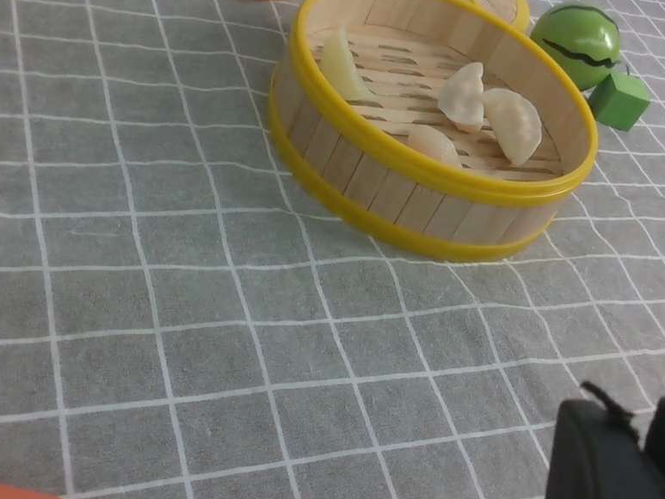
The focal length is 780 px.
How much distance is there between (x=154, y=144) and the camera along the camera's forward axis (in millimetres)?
479

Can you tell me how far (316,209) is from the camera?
49.4 cm

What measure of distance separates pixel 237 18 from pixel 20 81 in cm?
19.8

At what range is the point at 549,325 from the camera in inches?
19.93

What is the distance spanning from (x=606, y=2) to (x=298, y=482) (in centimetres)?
80.4

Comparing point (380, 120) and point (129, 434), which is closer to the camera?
point (129, 434)

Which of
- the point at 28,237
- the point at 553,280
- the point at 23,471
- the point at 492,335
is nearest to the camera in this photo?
the point at 23,471

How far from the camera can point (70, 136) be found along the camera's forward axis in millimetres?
458

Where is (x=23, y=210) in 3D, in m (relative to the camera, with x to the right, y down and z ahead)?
(-0.162, -0.021, 0.409)

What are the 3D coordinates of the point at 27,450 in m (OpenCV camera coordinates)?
(-0.127, 0.084, 0.323)

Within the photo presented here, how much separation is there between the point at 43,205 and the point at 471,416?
259 millimetres

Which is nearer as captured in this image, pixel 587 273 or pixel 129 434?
pixel 129 434

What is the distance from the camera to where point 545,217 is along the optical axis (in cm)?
50.9

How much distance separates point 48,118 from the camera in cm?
46.1

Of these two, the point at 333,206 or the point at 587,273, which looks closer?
the point at 333,206

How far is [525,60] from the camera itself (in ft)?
1.94

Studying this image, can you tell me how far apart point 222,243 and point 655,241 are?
1.199ft

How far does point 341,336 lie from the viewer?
432 mm

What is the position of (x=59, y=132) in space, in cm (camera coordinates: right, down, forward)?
(-15.9, -6.9, 45.6)

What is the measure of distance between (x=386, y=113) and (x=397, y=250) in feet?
0.35

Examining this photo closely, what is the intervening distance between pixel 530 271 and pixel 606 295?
6.3 centimetres

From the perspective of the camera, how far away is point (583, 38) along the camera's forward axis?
64.0 centimetres

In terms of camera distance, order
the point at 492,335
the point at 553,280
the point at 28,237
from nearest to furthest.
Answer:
the point at 28,237 < the point at 492,335 < the point at 553,280
